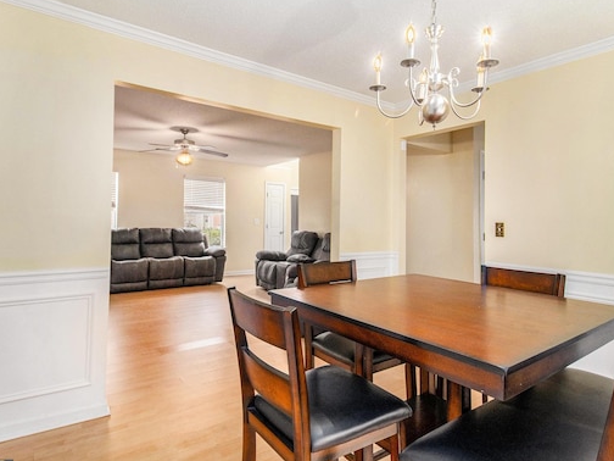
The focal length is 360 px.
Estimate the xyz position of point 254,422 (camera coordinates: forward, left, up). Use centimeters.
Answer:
(133, 19, -70)

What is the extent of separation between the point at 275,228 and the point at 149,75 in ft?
20.2

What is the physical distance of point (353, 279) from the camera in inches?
87.4

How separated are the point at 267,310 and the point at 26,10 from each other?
2.34 meters

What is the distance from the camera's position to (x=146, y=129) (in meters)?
5.27

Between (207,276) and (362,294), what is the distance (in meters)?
5.44

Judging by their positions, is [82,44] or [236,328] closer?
[236,328]

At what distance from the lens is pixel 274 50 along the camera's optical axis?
2623 mm

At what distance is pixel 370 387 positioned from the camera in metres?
1.34

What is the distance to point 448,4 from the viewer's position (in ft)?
6.43

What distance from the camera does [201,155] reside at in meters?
7.29

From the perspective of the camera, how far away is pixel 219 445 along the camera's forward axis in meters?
1.96

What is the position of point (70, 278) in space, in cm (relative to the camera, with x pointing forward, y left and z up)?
(224, 142, -29)

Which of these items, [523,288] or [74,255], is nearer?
[523,288]

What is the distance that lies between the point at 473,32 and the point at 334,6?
3.09 feet

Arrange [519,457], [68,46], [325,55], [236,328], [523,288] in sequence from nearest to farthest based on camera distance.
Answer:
[519,457] < [236,328] < [523,288] < [68,46] < [325,55]

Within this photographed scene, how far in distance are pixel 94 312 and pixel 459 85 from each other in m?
3.37

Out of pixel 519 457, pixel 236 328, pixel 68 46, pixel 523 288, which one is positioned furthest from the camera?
pixel 68 46

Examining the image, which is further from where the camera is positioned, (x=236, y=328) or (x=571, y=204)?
(x=571, y=204)

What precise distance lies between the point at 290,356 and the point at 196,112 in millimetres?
3946

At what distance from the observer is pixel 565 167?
251cm

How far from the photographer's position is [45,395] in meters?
2.17

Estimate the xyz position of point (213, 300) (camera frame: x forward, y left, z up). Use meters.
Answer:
(5.44, 1.38, -1.04)
